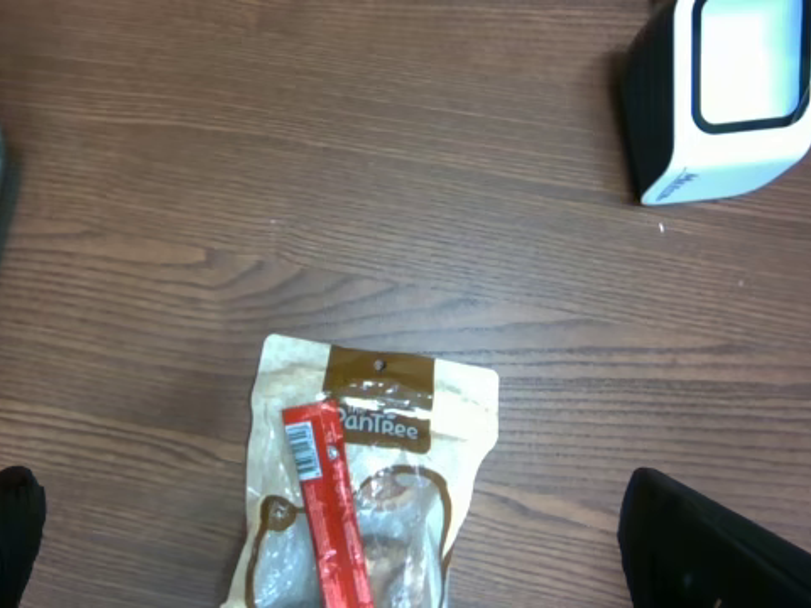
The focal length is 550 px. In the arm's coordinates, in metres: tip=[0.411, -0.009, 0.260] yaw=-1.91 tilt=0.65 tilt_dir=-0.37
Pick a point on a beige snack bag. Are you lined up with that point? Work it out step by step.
Beige snack bag: at (418, 402)
Going straight down, the gripper lands at: (310, 440)
Offset right in the image ≈ 0.067 m
Offset up in the image ≈ 0.023 m
Image right, in the arm's axes = (cos(yaw), sin(yaw)) = (cos(-1.91), sin(-1.91)) = (-0.333, -0.943)
Image up, in the arm's axes = (-sin(yaw), cos(yaw)) = (0.943, -0.333)
Move = offset right · image right + offset up · image up = 0.067 · (-0.333, -0.943) + 0.023 · (0.943, -0.333) = (-0.001, -0.071) m
Target = tip + move = (0.411, -0.009) + (-0.001, -0.071) = (0.410, -0.080) m
Distance to move = √((-0.001)² + (-0.071)²) = 0.071 m
Lined up (within 0.02 m)? 0.071 ≥ 0.02, so no
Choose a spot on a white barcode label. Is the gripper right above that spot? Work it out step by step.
White barcode label: at (298, 431)
Going straight down, the gripper lands at: (310, 440)
Offset right in the image ≈ -0.007 m
Offset up in the image ≈ 0.005 m
Image right, in the arm's axes = (cos(yaw), sin(yaw)) = (cos(-1.91), sin(-1.91)) = (-0.333, -0.943)
Image up, in the arm's axes = (-sin(yaw), cos(yaw)) = (0.943, -0.333)
Move = offset right · image right + offset up · image up = -0.007 · (-0.333, -0.943) + 0.005 · (0.943, -0.333) = (0.007, 0.005) m
Target = tip + move = (0.411, -0.009) + (0.007, 0.005) = (0.418, -0.004) m
Distance to move = √(0.007² + 0.005²) = 0.009 m
Lined up (within 0.02 m)? 0.009 < 0.02, so yes
